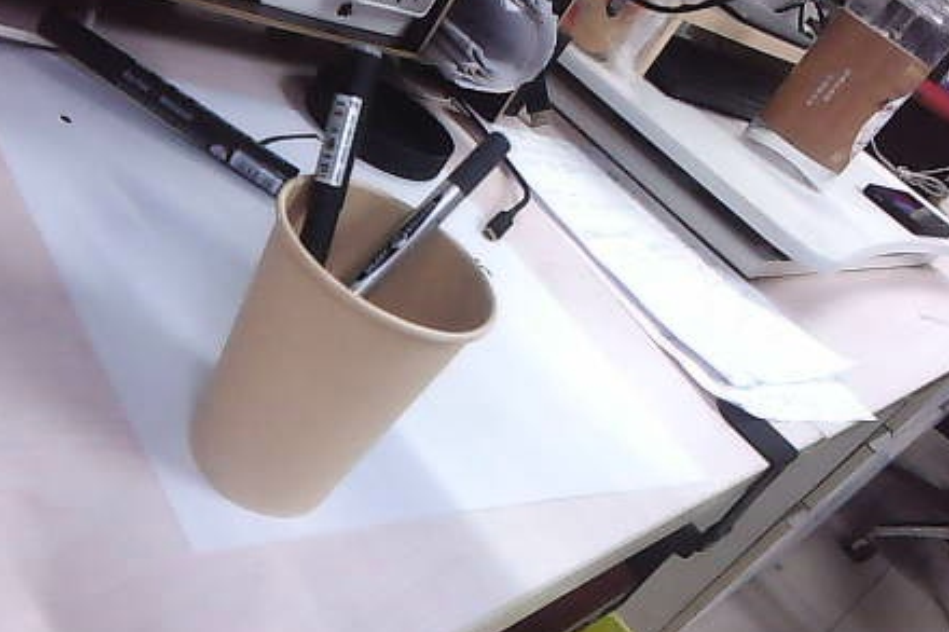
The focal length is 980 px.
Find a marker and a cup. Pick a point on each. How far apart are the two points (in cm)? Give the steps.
Marker: at (492, 149), depth ~ 31.8 cm
Cup: at (324, 365), depth ~ 27.6 cm
Difference across the image ~ 8.5 cm
Depth difference = 31.8 - 27.6 = 4.2 cm
Distance = sqrt(difference across the image**2 + depth difference**2) = sqrt(8.5**2 + 4.2**2) = 9.5 cm
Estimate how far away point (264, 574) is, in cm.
29.9
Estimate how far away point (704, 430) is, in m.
0.546
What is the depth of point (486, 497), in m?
0.390
